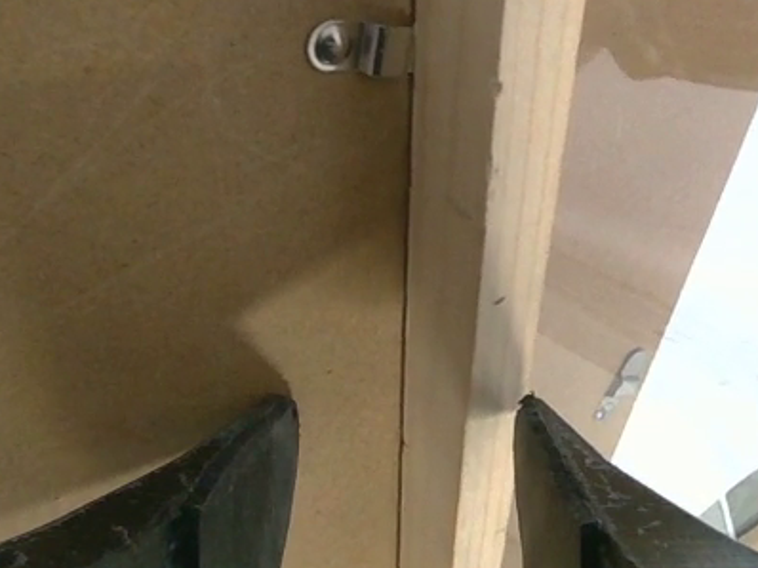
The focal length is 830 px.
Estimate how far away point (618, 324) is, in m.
0.204
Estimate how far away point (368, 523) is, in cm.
18.9
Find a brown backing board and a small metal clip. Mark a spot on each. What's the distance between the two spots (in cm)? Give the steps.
Brown backing board: at (18, 201), depth ≈ 10.6 cm
Small metal clip: at (372, 48), depth ≈ 12.1 cm
Difference across the image ≈ 5.1 cm
Depth difference = 12.1 - 10.6 = 1.5 cm
Total distance = √(difference across the image² + depth difference²) = √(5.1² + 1.5²) = 5.3 cm
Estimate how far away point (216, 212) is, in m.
0.123
